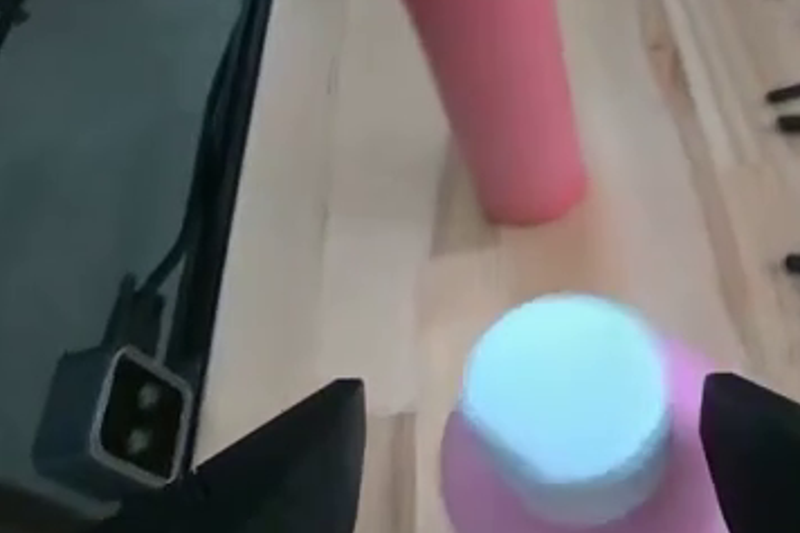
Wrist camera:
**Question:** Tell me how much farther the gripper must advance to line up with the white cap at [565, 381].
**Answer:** About 0.6 cm.

